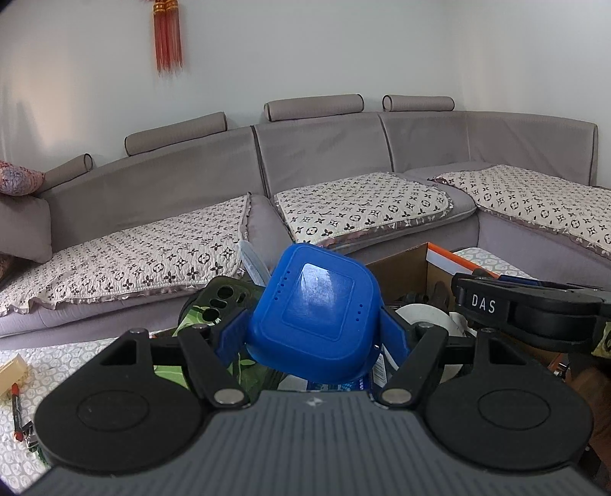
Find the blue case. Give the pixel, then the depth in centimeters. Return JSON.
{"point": [311, 314], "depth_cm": 12}

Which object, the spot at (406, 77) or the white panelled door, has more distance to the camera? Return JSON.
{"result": null}

